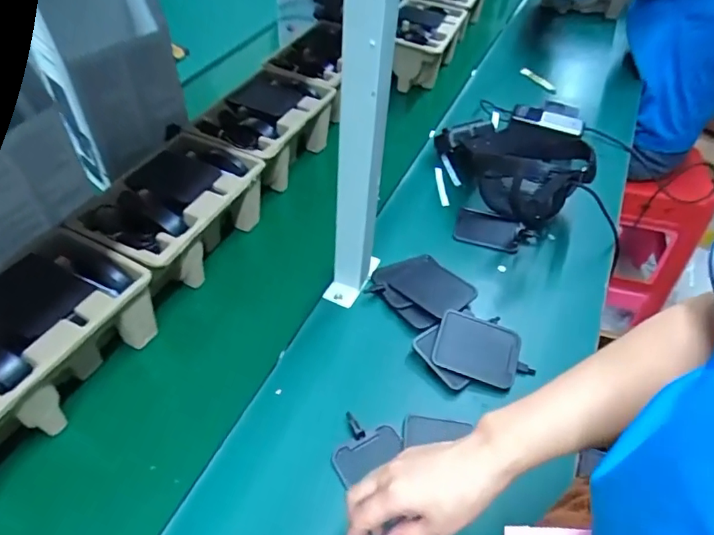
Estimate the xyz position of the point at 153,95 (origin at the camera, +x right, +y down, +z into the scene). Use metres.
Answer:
(-0.289, -0.244, 0.722)

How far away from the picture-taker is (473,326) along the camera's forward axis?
63.9 centimetres

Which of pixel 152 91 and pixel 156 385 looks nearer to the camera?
pixel 156 385

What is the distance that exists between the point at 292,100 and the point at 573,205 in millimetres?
479

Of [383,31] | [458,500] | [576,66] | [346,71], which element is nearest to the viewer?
[458,500]

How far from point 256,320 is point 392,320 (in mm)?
216

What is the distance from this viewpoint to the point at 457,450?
37.7cm

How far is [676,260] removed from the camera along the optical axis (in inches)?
56.39

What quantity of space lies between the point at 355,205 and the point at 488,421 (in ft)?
1.015

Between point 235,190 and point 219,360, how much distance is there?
0.737 feet

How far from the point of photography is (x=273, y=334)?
2.500 ft

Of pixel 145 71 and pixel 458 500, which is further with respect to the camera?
pixel 145 71

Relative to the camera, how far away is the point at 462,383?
0.601m

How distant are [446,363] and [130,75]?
555 millimetres

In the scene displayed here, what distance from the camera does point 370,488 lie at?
0.392m

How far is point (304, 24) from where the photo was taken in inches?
39.64

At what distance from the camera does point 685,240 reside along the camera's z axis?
4.564 feet

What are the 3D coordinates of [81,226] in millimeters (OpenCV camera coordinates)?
(-321, -47, 593)

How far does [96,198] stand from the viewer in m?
0.618

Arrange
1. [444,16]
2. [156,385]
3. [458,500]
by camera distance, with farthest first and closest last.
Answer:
[444,16] → [156,385] → [458,500]

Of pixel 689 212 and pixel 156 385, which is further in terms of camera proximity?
pixel 689 212

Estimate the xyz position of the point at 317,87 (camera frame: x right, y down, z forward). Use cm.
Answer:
(-6.6, -30.1, 84.8)

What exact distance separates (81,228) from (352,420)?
38.2cm
